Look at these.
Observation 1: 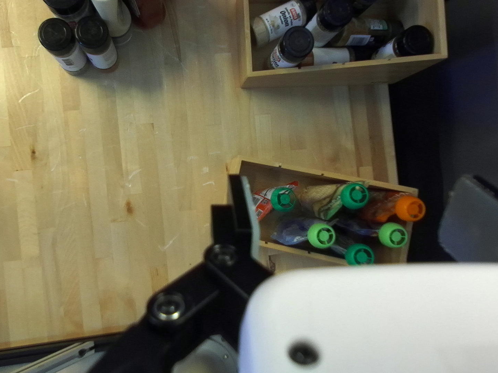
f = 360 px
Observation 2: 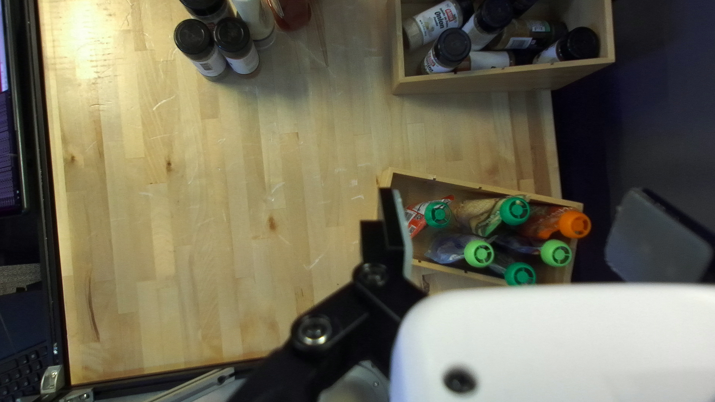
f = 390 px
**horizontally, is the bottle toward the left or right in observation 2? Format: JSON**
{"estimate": "left"}

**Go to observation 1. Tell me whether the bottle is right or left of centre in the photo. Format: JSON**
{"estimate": "left"}

